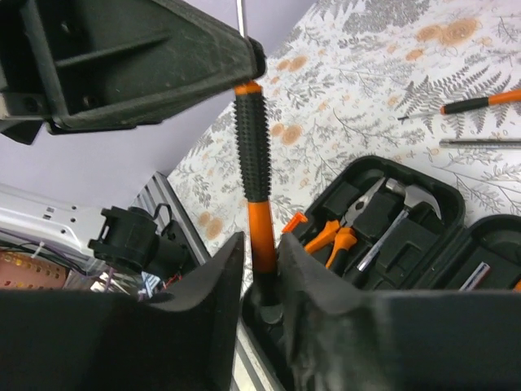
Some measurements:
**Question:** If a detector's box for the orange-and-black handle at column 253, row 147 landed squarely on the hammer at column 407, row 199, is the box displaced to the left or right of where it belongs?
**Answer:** right

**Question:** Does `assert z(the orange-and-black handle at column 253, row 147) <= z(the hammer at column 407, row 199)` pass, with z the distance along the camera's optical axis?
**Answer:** yes

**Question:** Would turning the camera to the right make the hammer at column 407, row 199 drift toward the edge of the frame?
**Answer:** no

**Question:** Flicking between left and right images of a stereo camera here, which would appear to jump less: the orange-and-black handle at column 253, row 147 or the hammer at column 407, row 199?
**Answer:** the hammer

